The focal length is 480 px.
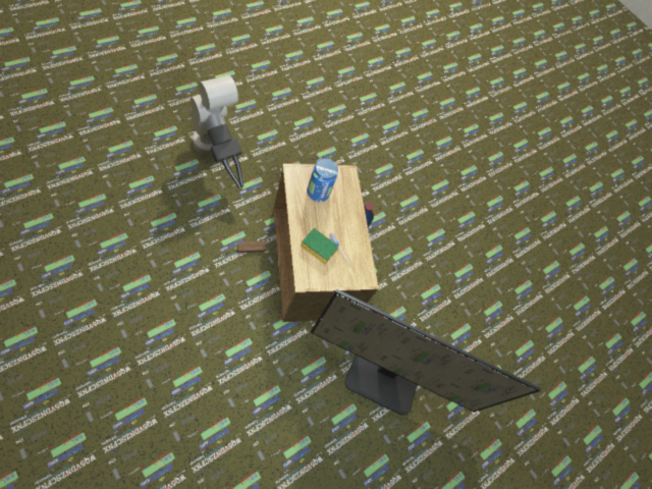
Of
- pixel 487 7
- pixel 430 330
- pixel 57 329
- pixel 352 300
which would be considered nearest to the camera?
pixel 352 300

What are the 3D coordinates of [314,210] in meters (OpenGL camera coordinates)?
(-0.035, 0.103, -1.444)

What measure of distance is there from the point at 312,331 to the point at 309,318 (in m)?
0.102

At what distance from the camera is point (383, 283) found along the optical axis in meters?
1.680

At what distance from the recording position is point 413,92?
2.154 meters

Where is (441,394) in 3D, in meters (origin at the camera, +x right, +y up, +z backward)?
(0.345, -0.448, -1.433)

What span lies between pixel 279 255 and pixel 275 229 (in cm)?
10.1

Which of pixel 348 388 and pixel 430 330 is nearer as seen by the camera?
pixel 348 388

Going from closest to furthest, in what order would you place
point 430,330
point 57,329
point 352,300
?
point 352,300 → point 57,329 → point 430,330

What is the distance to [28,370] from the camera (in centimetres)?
132.5

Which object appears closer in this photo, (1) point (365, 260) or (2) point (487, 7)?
(1) point (365, 260)

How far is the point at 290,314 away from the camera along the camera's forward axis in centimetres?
147.7

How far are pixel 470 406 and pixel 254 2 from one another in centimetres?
192.7

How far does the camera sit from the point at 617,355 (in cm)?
174.8

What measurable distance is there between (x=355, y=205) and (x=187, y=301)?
602 mm

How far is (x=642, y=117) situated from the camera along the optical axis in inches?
95.26

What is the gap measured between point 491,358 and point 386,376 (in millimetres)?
391

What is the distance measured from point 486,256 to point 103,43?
1718mm

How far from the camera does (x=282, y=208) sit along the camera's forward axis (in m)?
1.720

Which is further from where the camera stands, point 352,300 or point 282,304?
point 282,304

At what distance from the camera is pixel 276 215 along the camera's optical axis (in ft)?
5.595

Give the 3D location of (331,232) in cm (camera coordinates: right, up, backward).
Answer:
(1.7, 3.5, -142.1)

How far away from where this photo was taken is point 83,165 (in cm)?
164.5
